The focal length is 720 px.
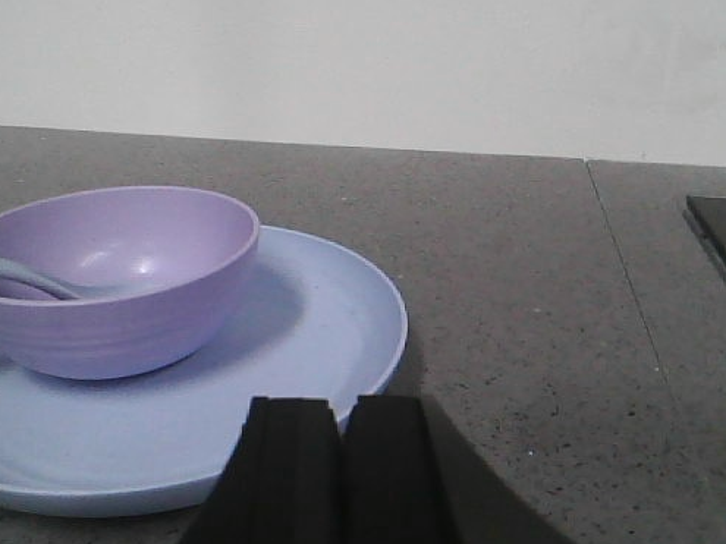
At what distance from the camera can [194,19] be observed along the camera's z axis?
647 mm

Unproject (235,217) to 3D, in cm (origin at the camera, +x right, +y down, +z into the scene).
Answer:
(-6.3, -2.7, 35.6)

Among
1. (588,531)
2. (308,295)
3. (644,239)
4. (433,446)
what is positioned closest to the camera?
(433,446)

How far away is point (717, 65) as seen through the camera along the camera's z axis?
1.956 feet

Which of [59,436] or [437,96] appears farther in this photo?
[437,96]

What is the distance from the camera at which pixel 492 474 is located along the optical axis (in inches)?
3.63

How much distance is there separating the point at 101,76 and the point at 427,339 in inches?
18.87

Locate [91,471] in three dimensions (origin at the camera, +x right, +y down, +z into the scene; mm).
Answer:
(-98, 72, 263)

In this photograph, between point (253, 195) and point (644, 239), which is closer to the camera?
point (644, 239)

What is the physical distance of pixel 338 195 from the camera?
54.9 cm

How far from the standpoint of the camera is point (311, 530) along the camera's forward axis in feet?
0.266

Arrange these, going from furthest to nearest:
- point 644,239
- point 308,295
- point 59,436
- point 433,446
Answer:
1. point 644,239
2. point 308,295
3. point 59,436
4. point 433,446

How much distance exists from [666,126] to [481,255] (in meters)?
0.272

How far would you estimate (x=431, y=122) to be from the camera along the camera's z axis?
0.652m

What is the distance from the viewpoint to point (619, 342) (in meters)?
0.365

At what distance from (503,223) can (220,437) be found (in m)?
0.290

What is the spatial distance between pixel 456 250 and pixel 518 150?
22.2 centimetres

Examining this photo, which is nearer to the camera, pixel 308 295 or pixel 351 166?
pixel 308 295

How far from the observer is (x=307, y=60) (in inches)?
25.45

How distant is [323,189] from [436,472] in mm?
479

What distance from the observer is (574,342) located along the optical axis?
36.4 cm

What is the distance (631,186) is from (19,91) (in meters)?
0.571

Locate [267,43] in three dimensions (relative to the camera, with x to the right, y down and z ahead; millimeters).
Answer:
(-85, -205, 646)
